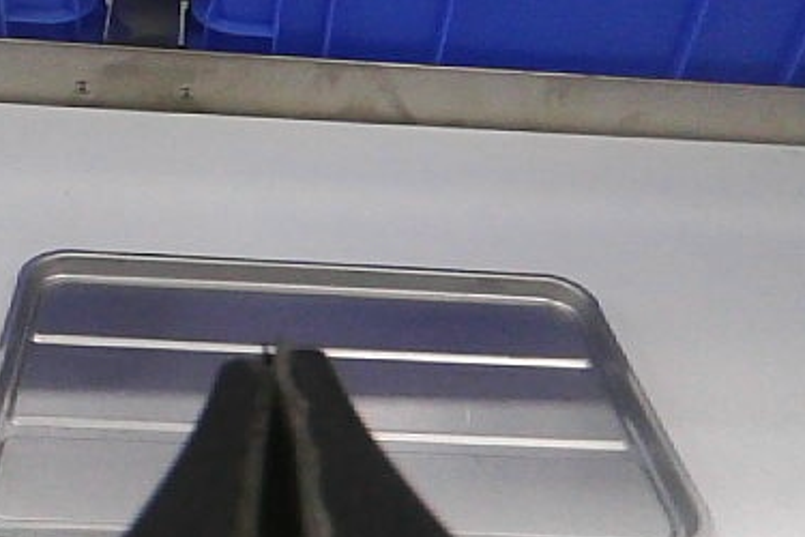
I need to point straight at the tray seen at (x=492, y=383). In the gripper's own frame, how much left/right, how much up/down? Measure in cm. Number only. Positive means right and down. [8.6, 15.7]
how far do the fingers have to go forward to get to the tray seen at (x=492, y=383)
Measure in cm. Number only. 25.1
